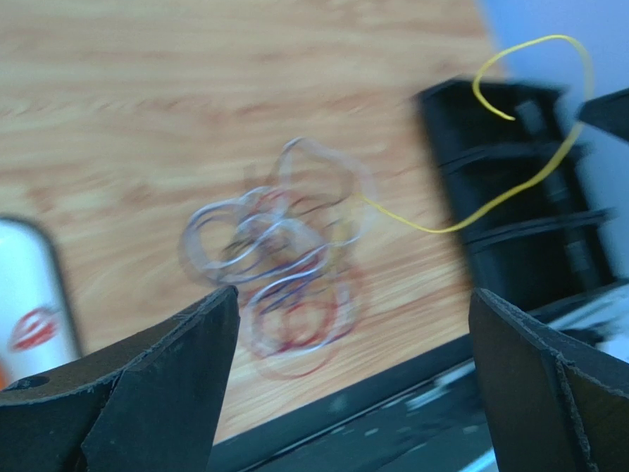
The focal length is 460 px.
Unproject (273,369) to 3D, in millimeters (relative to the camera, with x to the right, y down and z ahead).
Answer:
(-44, 148, 509)

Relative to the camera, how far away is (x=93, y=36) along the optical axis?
0.53m

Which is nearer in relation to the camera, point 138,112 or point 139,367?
point 139,367

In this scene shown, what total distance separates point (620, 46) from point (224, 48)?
648mm

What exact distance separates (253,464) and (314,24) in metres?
0.58

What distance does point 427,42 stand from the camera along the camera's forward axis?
0.76 meters

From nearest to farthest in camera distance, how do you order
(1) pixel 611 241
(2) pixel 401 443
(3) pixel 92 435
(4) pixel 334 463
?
1. (3) pixel 92 435
2. (4) pixel 334 463
3. (2) pixel 401 443
4. (1) pixel 611 241

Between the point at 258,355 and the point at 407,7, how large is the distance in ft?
2.03

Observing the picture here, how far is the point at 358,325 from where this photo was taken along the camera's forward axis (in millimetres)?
564

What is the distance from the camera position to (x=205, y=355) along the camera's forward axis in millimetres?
117

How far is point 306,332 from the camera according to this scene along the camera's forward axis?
1.753ft

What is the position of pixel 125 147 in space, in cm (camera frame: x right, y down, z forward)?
(-20.2, -9.5, 51.2)

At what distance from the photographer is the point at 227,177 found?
549 millimetres

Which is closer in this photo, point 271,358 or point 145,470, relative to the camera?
point 145,470

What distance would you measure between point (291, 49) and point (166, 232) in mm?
314

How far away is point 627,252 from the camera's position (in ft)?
2.54

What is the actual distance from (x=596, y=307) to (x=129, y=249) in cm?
74.0

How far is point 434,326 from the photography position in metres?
0.61

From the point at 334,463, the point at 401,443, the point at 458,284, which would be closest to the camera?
the point at 334,463

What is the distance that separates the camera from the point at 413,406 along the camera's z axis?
0.56 m

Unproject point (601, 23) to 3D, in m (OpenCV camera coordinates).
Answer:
(0.494, -0.367, 0.744)

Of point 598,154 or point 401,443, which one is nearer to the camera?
point 401,443

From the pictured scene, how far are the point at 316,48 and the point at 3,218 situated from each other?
44.0 cm
